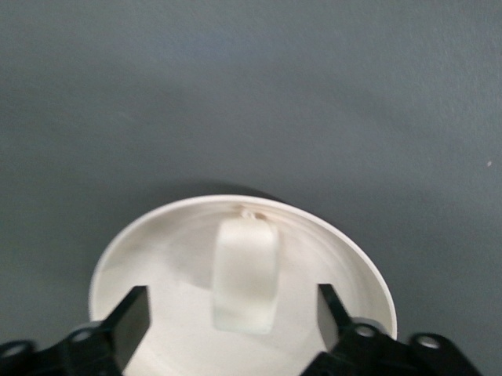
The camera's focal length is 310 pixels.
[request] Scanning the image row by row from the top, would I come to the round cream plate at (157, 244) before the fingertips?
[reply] Yep
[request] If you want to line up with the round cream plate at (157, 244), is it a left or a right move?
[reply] left
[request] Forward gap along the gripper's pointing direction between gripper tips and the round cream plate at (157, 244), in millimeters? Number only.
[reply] 41
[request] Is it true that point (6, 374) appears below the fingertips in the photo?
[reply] Yep
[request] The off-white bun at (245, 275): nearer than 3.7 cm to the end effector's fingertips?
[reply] Yep
